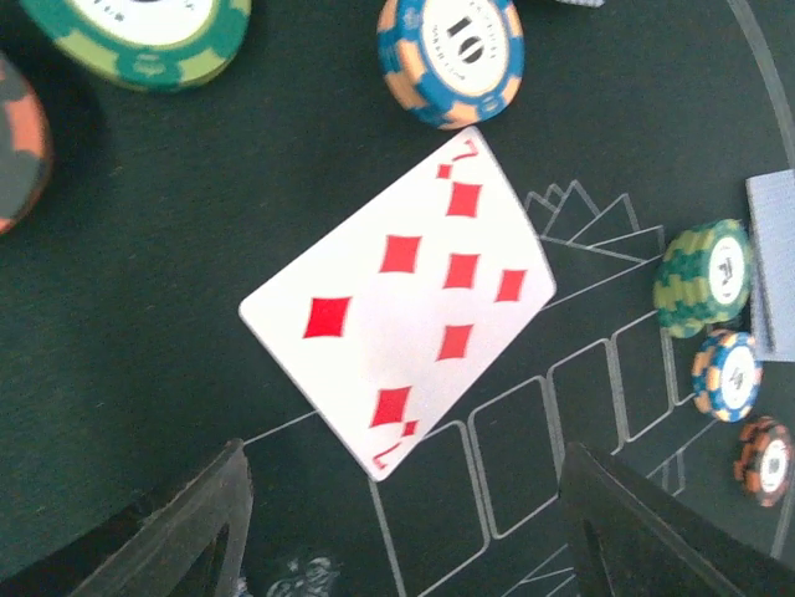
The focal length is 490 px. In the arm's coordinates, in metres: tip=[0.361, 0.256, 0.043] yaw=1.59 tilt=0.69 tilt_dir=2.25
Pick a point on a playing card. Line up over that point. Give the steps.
Playing card: pixel (393, 314)
Going straight down, the gripper lands at: (336, 427)
Error right in the image ≈ 0.016 m
Error up in the image ≈ 0.028 m
Image right, in the arm's axes = (cos(yaw), sin(yaw)) = (cos(1.59), sin(1.59)) = (-0.019, 1.000)
Image up, in the arm's axes = (-sin(yaw), cos(yaw)) = (-1.000, -0.019)
Move = error right × image right + error up × image up = 0.016 × (-0.019, 1.000) + 0.028 × (-1.000, -0.019) = (-0.028, 0.015) m
Target = tip + move = (0.361, 0.256) + (-0.028, 0.015) = (0.333, 0.271) m
Distance to move = √((-0.028)² + 0.015²) = 0.032 m
Lined up already (within 0.02 m)? 0.032 ≥ 0.02, so no
